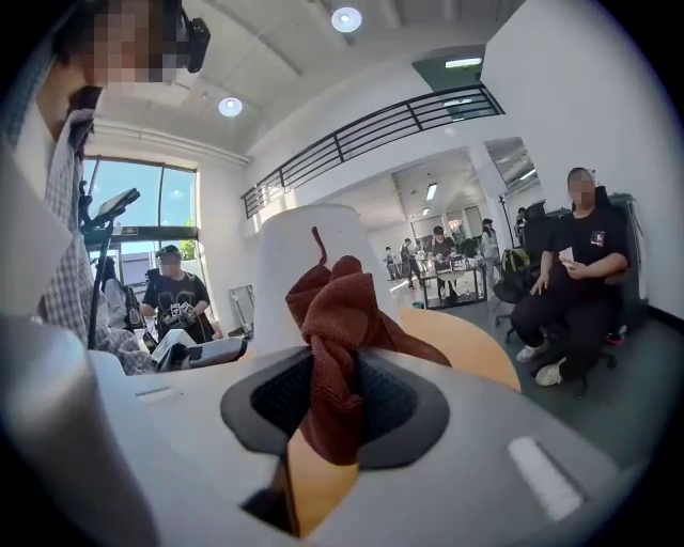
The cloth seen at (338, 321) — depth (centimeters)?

Estimated at 9.7 centimeters.

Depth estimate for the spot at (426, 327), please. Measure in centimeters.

Close to 50.9 centimeters.

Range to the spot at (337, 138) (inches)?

That's 103.3 inches.

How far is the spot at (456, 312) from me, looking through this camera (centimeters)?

Close to 200.0 centimeters.

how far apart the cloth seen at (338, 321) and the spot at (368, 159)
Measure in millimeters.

Looks like 2940 millimeters.

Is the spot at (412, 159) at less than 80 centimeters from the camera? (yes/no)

no

